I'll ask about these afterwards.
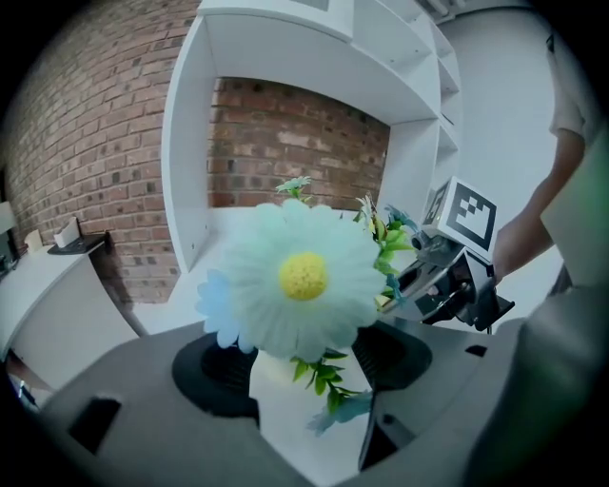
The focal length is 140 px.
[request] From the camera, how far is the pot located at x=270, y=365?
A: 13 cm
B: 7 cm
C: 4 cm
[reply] A: 13 cm
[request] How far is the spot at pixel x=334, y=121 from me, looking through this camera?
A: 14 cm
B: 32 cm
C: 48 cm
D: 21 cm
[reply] C: 48 cm
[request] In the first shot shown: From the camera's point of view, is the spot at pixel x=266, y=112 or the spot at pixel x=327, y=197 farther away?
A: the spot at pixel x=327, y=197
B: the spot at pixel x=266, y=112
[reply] A: the spot at pixel x=327, y=197
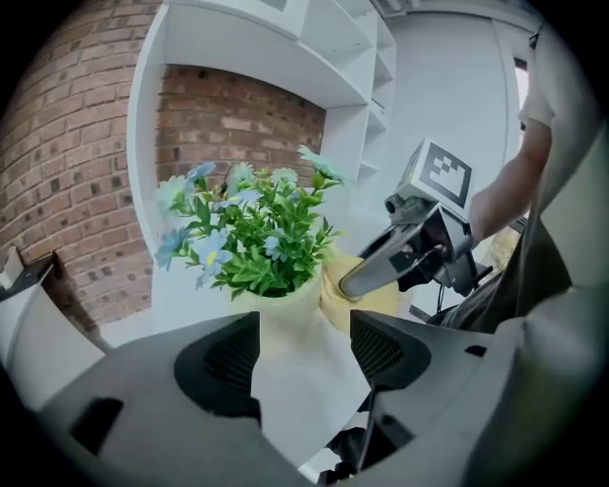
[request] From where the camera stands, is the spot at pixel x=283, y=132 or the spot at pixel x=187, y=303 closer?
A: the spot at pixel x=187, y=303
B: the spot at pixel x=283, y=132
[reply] A: the spot at pixel x=187, y=303
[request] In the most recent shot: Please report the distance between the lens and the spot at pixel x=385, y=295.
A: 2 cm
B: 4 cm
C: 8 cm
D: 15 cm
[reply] D: 15 cm
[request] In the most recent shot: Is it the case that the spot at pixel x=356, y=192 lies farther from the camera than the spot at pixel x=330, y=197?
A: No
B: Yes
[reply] B: Yes
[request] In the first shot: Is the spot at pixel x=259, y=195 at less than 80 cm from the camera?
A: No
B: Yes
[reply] B: Yes
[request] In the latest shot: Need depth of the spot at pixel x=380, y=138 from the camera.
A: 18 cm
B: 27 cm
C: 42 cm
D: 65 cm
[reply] D: 65 cm
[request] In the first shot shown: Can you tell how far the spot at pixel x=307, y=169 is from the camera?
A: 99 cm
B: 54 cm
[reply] B: 54 cm
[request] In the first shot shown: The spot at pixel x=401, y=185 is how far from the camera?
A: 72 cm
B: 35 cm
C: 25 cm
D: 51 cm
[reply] D: 51 cm
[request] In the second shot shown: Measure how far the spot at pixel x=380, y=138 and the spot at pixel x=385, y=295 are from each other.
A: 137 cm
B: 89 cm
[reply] B: 89 cm
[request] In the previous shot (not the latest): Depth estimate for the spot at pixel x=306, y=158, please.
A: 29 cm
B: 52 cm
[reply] B: 52 cm
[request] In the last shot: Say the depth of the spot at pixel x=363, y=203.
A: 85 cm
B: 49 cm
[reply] A: 85 cm
